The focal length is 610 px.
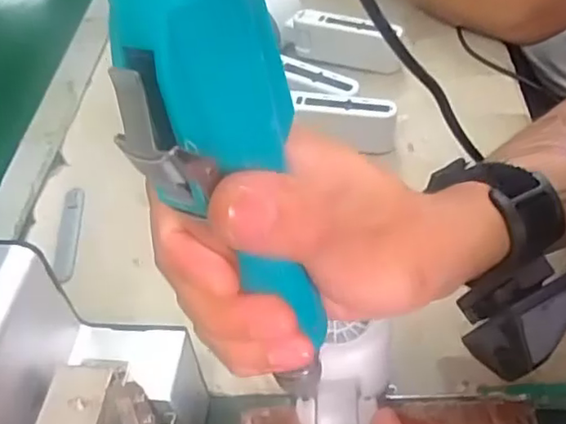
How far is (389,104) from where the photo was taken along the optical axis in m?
0.467

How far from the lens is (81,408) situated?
252 mm

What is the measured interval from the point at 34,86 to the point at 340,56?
1.512 metres

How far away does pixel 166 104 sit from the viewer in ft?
0.483

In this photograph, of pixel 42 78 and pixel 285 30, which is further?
pixel 42 78

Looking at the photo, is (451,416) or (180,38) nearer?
(180,38)

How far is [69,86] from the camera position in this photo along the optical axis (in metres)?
0.609

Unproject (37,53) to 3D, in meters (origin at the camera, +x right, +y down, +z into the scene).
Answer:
(-0.700, -0.454, 1.727)

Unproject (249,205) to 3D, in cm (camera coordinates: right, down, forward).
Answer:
(-0.9, -0.2, 16.2)

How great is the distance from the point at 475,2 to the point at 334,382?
1.307ft

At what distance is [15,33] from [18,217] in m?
1.374

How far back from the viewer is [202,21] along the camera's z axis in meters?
0.139

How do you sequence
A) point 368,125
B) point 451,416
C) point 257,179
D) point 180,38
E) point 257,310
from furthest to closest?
point 368,125
point 451,416
point 257,310
point 257,179
point 180,38

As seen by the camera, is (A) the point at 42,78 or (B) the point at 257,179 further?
(A) the point at 42,78

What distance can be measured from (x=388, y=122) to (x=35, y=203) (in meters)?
0.283

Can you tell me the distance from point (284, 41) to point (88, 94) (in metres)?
0.195

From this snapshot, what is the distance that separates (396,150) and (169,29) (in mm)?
371

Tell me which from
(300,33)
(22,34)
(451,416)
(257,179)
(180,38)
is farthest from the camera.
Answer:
(22,34)

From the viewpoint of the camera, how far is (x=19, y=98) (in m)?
1.818

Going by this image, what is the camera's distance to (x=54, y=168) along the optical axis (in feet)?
1.667

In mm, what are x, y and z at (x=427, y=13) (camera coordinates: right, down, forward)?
(143, -197, 610)

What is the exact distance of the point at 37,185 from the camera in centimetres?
50.3

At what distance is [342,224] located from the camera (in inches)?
7.25
